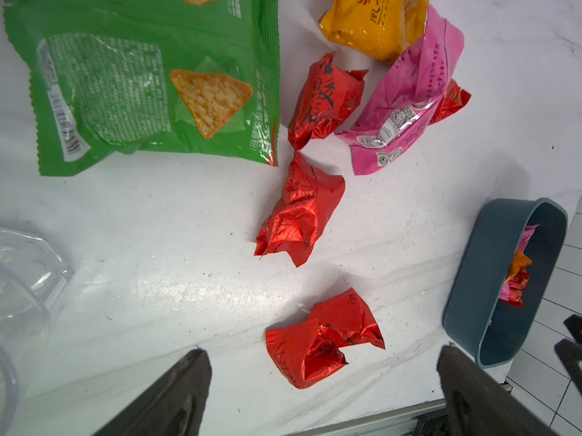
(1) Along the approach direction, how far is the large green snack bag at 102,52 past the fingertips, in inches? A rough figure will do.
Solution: Looks like 3 in.
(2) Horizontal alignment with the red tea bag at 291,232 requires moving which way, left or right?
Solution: Confirmed: left.
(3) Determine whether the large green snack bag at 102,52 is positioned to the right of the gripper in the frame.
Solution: no
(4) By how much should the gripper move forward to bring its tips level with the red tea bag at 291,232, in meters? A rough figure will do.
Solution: Around 0.12 m to go.
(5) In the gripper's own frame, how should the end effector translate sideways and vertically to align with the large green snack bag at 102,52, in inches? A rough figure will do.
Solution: The gripper should go 4 in to the left and 4 in up.
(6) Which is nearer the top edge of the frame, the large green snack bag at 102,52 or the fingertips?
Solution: The large green snack bag at 102,52 is closer to the top edge than the fingertips.
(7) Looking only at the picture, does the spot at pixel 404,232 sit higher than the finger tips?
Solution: Yes.
